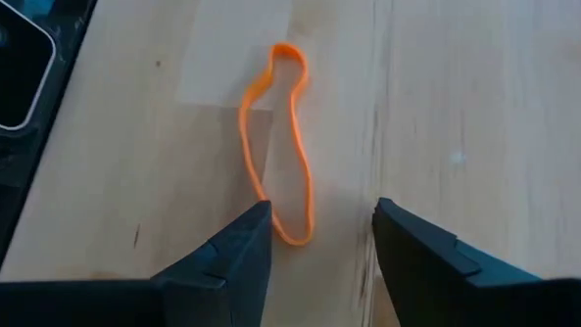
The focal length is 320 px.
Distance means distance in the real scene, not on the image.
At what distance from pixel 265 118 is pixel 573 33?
128 millimetres

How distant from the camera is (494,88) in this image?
121 millimetres

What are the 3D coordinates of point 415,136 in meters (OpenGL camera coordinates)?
(0.048, 0.010, -0.119)

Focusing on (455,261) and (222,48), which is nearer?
(455,261)

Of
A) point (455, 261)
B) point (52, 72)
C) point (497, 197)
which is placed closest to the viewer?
point (455, 261)

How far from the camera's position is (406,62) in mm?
128

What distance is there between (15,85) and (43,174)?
0.036 metres

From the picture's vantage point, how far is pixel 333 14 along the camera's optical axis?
137mm

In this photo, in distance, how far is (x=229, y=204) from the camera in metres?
0.120

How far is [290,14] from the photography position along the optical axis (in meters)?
0.140

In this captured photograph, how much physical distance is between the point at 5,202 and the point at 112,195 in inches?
1.72

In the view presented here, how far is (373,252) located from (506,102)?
0.077m

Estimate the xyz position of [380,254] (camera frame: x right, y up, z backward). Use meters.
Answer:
(0.027, -0.028, -0.096)

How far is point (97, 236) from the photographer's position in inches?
4.82

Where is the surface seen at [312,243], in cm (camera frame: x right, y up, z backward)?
(0.8, -2.8, -11.3)

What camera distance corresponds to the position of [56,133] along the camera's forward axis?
13.6 centimetres

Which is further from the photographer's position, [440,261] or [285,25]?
[285,25]

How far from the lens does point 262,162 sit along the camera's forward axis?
0.123m

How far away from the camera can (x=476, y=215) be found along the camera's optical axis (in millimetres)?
110

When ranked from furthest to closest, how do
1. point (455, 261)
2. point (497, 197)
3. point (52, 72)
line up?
point (52, 72) → point (497, 197) → point (455, 261)

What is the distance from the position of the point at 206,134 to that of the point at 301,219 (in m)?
0.051

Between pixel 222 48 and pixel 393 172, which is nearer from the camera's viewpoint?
pixel 393 172

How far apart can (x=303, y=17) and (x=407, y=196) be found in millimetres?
88
